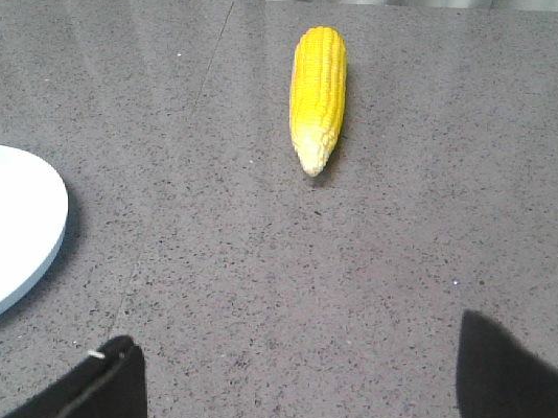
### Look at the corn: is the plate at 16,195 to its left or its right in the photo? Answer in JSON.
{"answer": "left"}

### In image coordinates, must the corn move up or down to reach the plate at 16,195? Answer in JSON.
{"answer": "down"}

